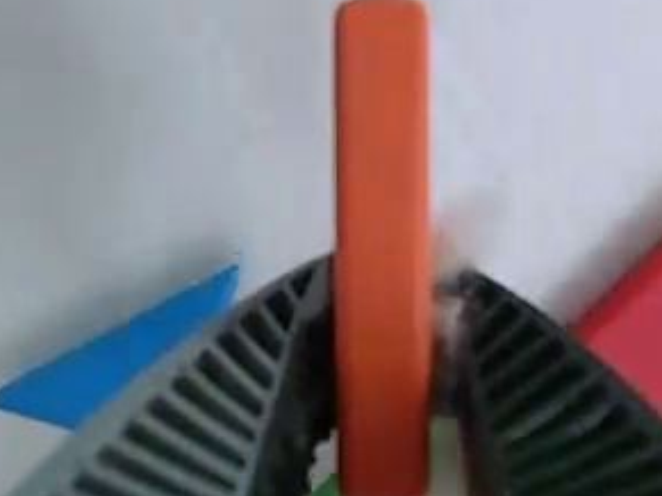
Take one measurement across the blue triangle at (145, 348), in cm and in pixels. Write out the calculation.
Real size ≈ 3.8 cm
Opposite edges: (22, 414), (223, 308)
Size in pixels = √((223 - 22)² + (414 - 308)²) = 227 px
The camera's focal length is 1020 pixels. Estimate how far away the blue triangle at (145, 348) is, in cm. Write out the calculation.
Depth = focal length · real size / size in pixels = 1020 · 3.8 / 227 = 17.1 cm
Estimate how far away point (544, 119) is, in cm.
17.6
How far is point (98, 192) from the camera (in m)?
0.18
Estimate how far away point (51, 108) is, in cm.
17.4
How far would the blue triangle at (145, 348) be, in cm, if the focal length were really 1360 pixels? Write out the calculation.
Depth = focal length · real size / size in pixels = 1360 · 3.8 / 227 = 22.8 cm
